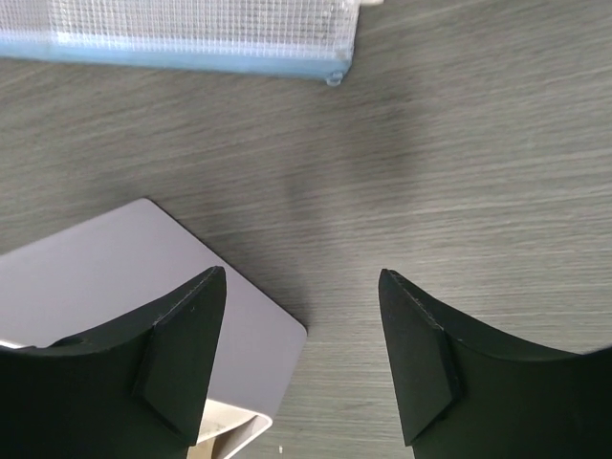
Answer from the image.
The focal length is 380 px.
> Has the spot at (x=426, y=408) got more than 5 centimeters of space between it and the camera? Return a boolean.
true
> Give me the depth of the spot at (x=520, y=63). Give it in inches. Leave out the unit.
6.2
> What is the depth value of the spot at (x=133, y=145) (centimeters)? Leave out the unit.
22.7
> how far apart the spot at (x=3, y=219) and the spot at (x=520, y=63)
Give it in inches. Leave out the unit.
14.0
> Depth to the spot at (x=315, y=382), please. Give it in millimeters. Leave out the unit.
261
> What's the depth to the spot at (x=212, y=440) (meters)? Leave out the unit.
0.213
